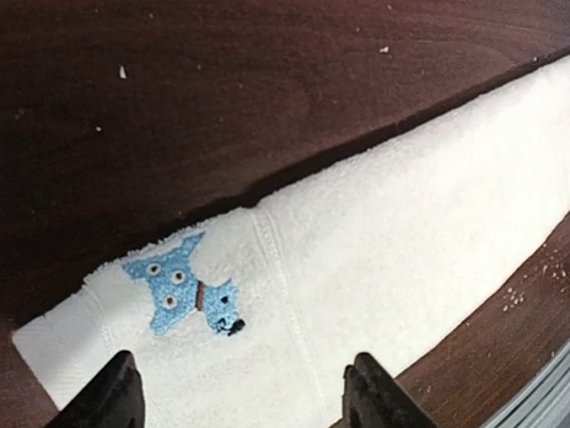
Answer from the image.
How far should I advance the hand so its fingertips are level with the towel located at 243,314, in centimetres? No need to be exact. 5 cm
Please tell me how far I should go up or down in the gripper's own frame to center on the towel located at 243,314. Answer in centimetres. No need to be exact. 3 cm down
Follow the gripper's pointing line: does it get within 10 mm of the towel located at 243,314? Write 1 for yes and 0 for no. 0
